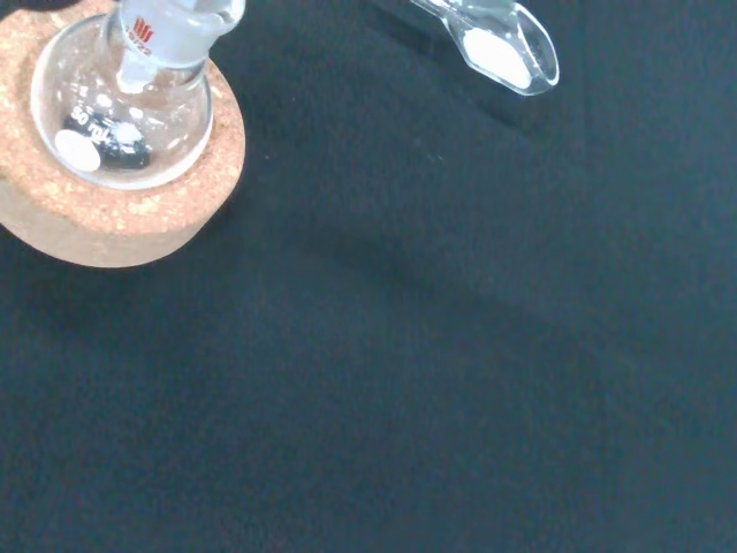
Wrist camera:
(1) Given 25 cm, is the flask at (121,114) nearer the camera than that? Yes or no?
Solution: yes
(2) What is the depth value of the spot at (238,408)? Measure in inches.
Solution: 9.2 in
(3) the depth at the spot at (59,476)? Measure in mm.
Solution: 199 mm
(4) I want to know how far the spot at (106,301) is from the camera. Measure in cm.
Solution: 22.1 cm
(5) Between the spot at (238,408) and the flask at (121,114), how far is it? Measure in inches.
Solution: 3.9 in
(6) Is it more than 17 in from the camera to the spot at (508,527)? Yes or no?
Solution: no
